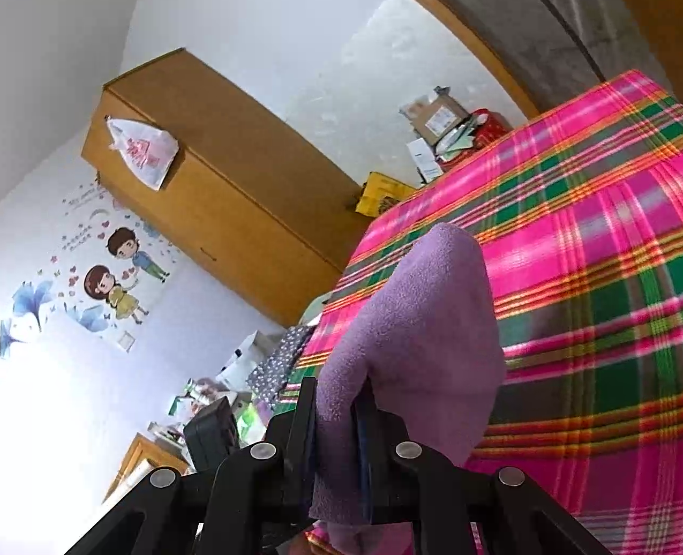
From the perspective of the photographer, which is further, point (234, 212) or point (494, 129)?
point (234, 212)

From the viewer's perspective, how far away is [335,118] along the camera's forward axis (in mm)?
1532

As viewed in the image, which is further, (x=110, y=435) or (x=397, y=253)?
(x=110, y=435)

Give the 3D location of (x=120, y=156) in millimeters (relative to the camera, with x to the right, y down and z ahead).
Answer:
(-1044, -595, 1235)

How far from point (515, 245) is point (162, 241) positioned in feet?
6.623

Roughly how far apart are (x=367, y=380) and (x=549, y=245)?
0.303m

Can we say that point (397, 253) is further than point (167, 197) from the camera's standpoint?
No

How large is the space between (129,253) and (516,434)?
82.08 inches

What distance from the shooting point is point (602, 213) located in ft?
0.856

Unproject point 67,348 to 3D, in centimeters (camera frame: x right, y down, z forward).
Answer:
(-148.9, 35.4, 130.1)

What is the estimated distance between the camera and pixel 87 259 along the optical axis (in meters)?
1.521

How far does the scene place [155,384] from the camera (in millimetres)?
1551

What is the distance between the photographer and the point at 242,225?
142.6cm

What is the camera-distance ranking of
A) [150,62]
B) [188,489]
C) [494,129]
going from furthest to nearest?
1. [150,62]
2. [494,129]
3. [188,489]

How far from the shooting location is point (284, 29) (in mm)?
1225

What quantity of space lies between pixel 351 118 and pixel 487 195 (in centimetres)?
122.5

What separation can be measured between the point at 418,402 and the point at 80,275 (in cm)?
204.5

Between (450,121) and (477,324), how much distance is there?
131.3cm

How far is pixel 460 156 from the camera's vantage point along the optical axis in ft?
3.781

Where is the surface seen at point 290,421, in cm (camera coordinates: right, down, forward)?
(-1.5, 4.3, 9.2)

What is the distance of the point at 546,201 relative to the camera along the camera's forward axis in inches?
13.87

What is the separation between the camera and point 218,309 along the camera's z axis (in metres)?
1.938

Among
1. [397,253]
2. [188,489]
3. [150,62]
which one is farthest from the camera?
[150,62]
